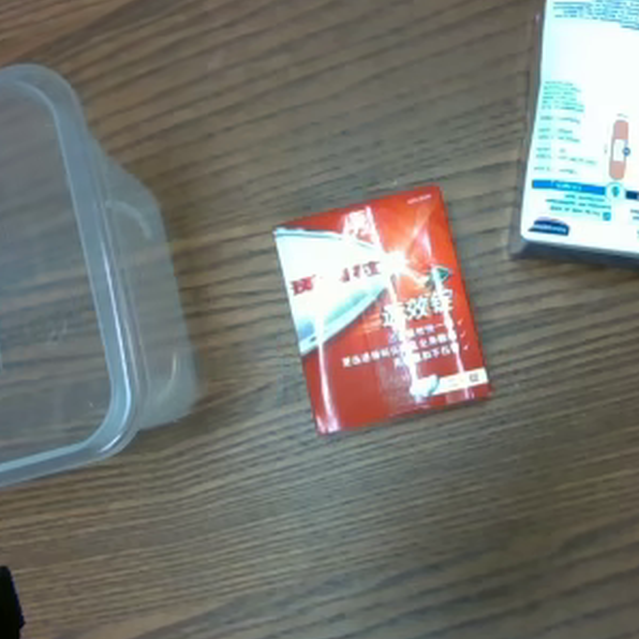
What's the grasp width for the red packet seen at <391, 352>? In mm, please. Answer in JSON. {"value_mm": 67}
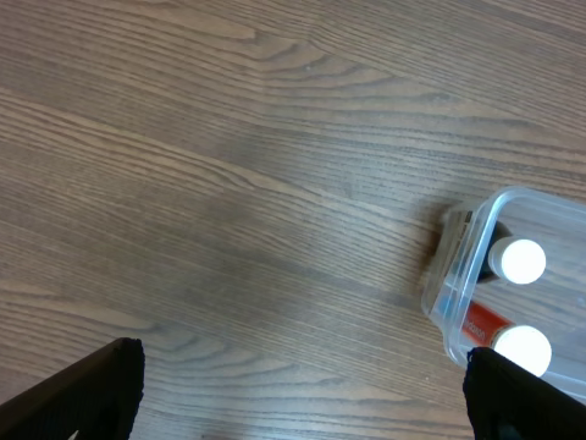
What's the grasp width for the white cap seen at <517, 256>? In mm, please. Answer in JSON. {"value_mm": 35}
